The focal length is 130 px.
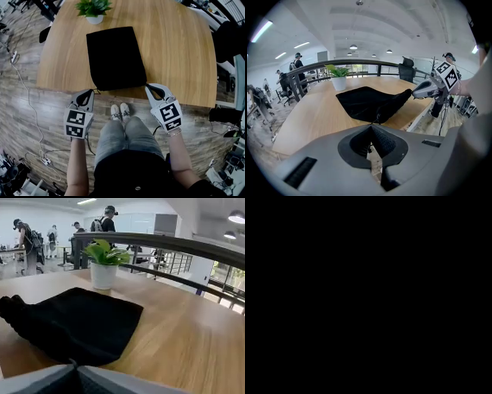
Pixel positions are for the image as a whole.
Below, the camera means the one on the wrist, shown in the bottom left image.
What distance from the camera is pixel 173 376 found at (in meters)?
0.200

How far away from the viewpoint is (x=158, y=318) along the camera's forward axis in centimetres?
37.1

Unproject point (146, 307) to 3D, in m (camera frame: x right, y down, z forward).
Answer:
(0.074, 0.034, 0.422)

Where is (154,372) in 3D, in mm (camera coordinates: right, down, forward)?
(58, 119, 199)

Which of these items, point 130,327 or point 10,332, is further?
point 130,327

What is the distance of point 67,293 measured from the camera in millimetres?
386

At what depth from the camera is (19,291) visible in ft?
1.137

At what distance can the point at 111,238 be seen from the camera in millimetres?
1031

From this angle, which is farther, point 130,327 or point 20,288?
point 20,288

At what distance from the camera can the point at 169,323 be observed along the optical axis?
0.357 m

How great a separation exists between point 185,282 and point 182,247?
203 millimetres

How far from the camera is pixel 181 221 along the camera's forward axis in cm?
442.0

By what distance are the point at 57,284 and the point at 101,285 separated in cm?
17.6

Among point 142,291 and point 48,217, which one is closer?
point 142,291

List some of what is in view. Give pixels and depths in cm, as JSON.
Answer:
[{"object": "bag", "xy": [79, 316], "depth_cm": 28.4}]

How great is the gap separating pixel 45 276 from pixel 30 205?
19.321ft

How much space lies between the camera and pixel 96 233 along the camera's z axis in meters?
1.106

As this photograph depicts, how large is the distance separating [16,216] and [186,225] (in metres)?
6.609
